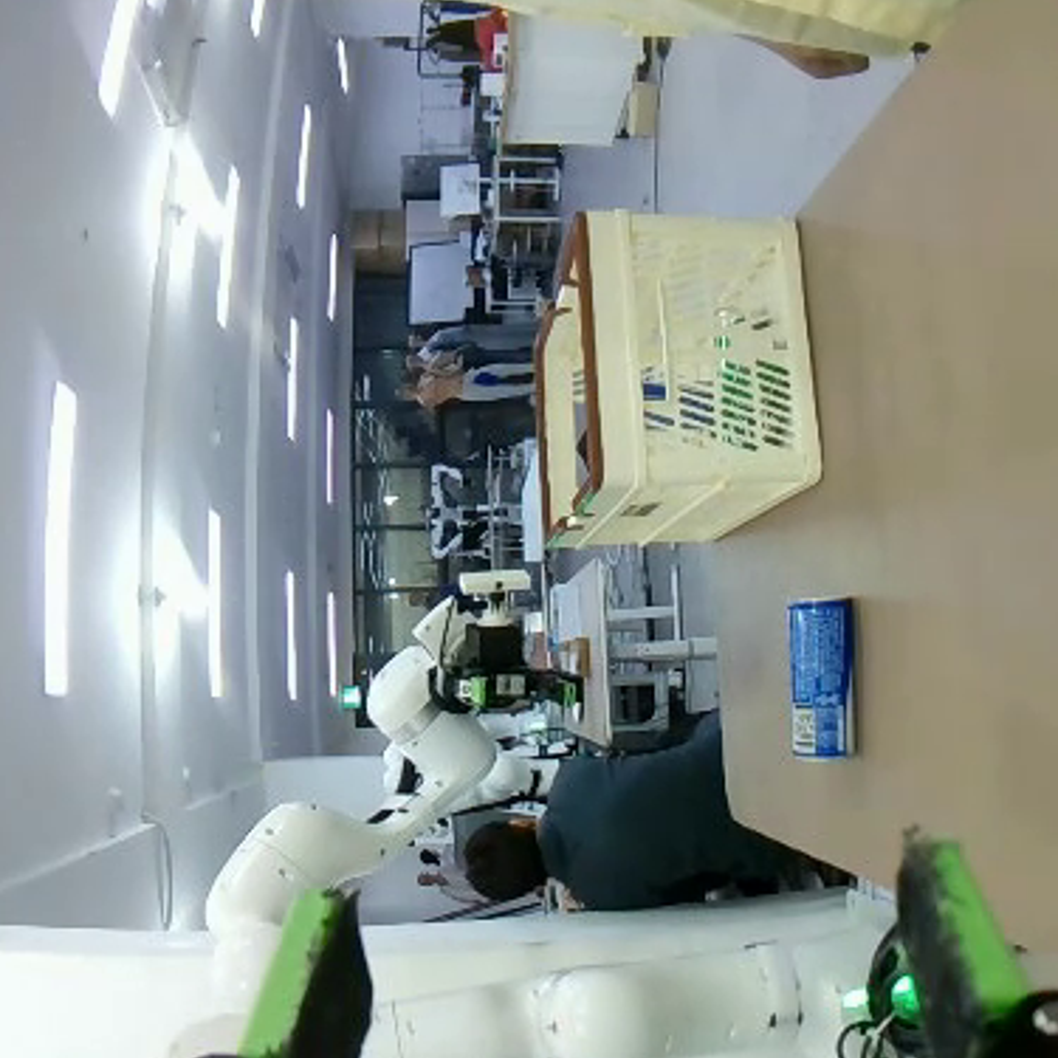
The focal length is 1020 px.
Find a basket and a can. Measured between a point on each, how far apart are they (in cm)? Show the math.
Basket: pixel (686, 376), depth ≈ 85.3 cm
Can: pixel (819, 678), depth ≈ 81.3 cm
Difference in the image plane ≈ 27.5 cm
Depth difference = 85.3 − 81.3 = 4.0 cm
Distance = √(difference in the image plane² + depth difference²) = √(27.5² + 4.0²) = 27.8 cm
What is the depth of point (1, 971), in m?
1.654
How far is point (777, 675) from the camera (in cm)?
103.6
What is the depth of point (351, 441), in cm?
508.5
